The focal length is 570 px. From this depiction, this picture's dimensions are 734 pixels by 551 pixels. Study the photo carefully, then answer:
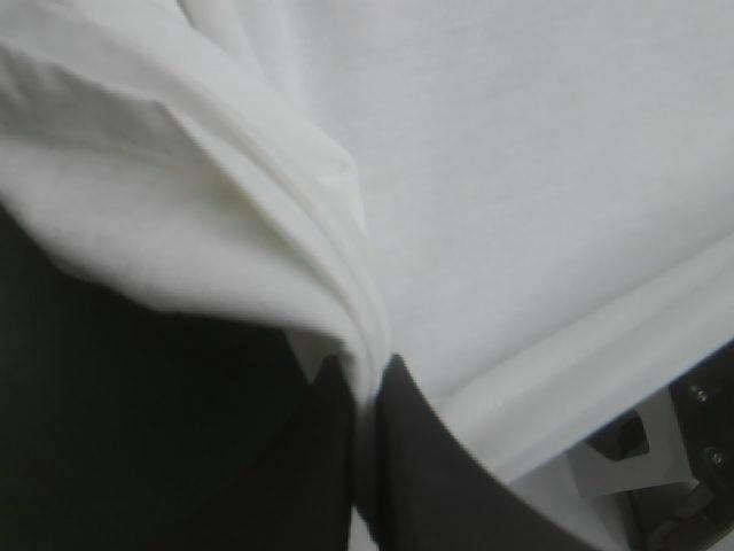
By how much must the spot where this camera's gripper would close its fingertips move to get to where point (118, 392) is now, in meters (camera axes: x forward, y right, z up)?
(0.028, -0.065, -0.006)

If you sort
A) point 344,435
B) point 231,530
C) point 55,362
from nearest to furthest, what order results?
1. point 231,530
2. point 344,435
3. point 55,362

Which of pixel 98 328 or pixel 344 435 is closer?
pixel 344 435

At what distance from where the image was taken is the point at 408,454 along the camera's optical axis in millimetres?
80

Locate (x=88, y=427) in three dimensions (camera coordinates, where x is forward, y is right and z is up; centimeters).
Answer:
(14.8, -7.1, -4.7)

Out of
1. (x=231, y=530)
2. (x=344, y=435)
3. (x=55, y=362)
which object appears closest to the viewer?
(x=231, y=530)

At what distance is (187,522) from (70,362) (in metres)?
0.097

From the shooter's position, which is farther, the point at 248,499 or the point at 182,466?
the point at 182,466

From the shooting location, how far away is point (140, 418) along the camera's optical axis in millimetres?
151

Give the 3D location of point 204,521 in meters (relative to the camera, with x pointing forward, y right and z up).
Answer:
(0.063, -0.017, -0.030)

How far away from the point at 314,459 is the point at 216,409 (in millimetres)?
87

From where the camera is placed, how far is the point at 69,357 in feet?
0.471

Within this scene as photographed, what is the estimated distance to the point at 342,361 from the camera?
0.111 meters

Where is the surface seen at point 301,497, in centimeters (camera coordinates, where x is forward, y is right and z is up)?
(6.9, -0.7, -3.0)

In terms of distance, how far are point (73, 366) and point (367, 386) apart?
0.270 feet

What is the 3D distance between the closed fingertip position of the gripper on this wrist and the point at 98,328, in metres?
0.073

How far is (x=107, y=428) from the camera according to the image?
5.88 inches

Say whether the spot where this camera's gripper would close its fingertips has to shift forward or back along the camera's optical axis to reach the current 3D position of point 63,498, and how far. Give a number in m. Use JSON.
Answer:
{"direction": "forward", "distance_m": 0.029}

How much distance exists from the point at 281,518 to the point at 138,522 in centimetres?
11.5

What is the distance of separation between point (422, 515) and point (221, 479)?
4.41 inches

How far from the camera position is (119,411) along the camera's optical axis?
149 mm

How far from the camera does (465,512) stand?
6.6 centimetres

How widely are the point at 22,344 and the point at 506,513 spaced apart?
12.4 cm

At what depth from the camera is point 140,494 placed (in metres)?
0.155

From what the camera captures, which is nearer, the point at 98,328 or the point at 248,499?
the point at 248,499

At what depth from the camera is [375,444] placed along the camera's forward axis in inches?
3.96
